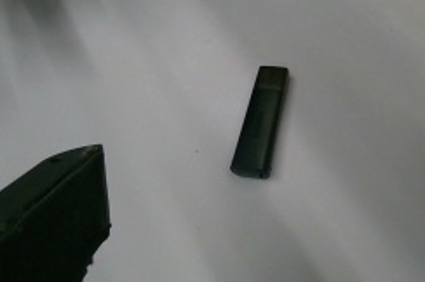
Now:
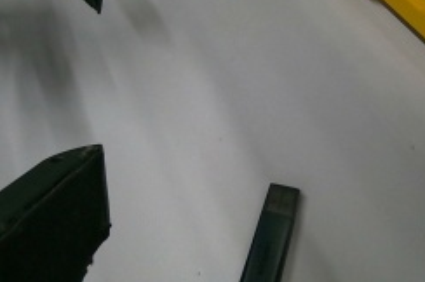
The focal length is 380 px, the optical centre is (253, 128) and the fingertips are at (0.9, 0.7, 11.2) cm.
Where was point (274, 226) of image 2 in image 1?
[265, 99]
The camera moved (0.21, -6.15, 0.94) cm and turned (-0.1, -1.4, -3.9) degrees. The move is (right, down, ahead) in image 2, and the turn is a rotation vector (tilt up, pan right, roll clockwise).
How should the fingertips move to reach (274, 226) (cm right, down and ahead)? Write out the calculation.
Same point in image 1: (265, 99)
Lens distortion: small
Corrected for the turn = (265, 99) rotated by (0.1, 1.4, 3.9) degrees = (276, 100)
Disparity in y = 100 - 226 = -126 px
Pixels from centre = 100 - 128 = -28 px
Depth = (focal length * move down - pixels from centre * move ahead) / disparity = (380 * (-6.15) - (-28) * 0.94) / (-126) = (-2337 - (-26.32)) / (-126) = -2310.68 / (-126) = 18.3 cm
Right of the camera = (x - centre x) * depth / focal length = (274 - 253) * 18.3 / 380 = 1.0 cm
Down from the camera = (y - centre y) * depth / focal length = (226 - 128) * 18.3 / 380 = 4.7 cm
Offset = (right, down, depth) - fingertips = (1.0, 4.7, 18.3) - (0.9, 0.7, 11.2) = (0.1, 4.0, 7.1) cm
Would the fingertips close on that exact spot? no
